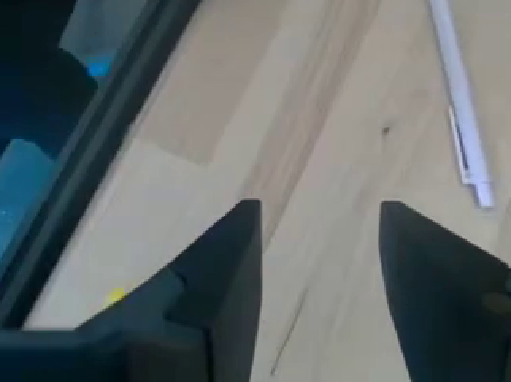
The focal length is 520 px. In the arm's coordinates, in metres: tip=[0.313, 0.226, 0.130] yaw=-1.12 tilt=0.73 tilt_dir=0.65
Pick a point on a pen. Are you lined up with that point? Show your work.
Pen: at (472, 162)
Where the gripper would land if lowered vertically: (344, 285)
Gap right in the image ≈ 0.061 m
Gap up in the image ≈ 0.055 m
Image right, in the arm's axes = (cos(yaw), sin(yaw)) = (cos(-1.12), sin(-1.12)) = (0.436, -0.900)
Image up, in the arm's axes = (-sin(yaw), cos(yaw)) = (0.900, 0.436)
Move = gap right · image right + gap up · image up = 0.061 · (0.436, -0.900) + 0.055 · (0.900, 0.436) = (0.076, -0.031) m
New position = tip + move = (0.313, 0.226) + (0.076, -0.031) = (0.389, 0.195) m
Distance to move = √(0.076² + (-0.031)²) = 0.082 m
Lined up (within 0.02 m)? 0.082 ≥ 0.02, so no
